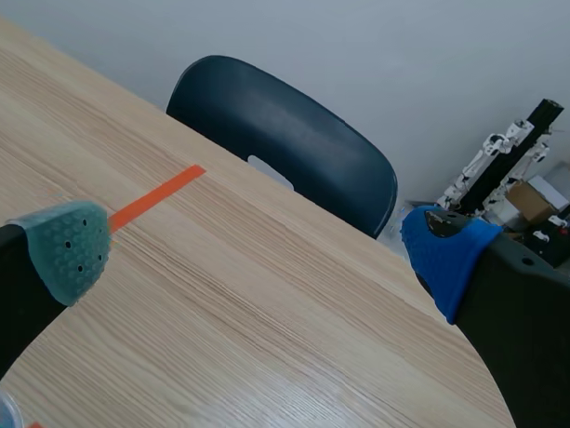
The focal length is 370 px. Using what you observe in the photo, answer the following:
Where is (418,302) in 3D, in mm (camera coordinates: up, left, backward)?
(-112, -169, -455)

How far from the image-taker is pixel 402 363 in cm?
38.7

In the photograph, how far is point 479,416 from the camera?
0.370 m

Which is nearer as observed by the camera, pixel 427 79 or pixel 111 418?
pixel 111 418

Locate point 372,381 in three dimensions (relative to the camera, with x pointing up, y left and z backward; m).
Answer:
(-0.167, -0.088, -0.362)

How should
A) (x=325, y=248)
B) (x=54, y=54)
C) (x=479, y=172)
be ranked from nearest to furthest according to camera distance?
(x=325, y=248) → (x=54, y=54) → (x=479, y=172)

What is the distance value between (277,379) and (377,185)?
30.8 cm

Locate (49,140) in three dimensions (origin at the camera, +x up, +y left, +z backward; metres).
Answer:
(0.093, 0.297, -0.458)

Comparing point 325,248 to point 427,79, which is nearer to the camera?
point 325,248

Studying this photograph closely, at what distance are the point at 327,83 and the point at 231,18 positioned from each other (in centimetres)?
37.8

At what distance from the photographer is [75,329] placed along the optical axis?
0.313 metres

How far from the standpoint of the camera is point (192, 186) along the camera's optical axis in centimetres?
47.7

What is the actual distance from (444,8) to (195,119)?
37.50 inches

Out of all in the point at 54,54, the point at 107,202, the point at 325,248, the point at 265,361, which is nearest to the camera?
the point at 265,361

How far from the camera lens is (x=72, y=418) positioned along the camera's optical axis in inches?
10.62

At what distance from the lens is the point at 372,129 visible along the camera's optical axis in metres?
1.409

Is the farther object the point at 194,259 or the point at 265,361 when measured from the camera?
the point at 194,259

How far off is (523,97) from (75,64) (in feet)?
4.965

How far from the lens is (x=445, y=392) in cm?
37.8

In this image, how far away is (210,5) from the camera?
40.13 inches

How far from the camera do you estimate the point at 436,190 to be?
1.734 metres

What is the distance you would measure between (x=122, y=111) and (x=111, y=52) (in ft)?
2.178

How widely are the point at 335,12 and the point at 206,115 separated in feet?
2.341
